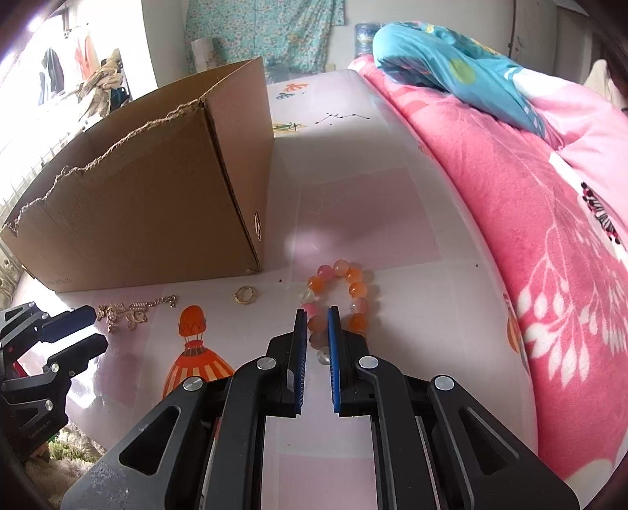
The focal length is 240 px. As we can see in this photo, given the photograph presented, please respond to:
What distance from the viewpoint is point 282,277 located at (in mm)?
157

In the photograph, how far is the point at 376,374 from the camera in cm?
7.3

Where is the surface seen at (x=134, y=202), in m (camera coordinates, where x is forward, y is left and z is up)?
(0.100, 0.101, 0.031)

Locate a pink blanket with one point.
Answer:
(530, 235)

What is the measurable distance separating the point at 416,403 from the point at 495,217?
19.0cm

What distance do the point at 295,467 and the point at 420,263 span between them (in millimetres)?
143

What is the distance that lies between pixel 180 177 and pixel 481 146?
0.305m

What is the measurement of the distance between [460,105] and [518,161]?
0.615ft

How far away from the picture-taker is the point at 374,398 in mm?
67

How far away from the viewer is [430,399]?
63 millimetres

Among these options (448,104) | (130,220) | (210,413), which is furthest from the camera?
(448,104)

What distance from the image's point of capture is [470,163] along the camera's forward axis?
221mm

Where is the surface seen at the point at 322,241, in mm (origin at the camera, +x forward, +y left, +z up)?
(170, -1, 12)

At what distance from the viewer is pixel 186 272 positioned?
151mm

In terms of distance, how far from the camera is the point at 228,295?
15.5cm

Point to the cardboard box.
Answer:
(157, 220)

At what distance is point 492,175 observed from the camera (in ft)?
0.645

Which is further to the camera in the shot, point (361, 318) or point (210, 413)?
point (361, 318)

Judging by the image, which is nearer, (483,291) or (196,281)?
(483,291)

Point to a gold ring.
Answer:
[245, 294]
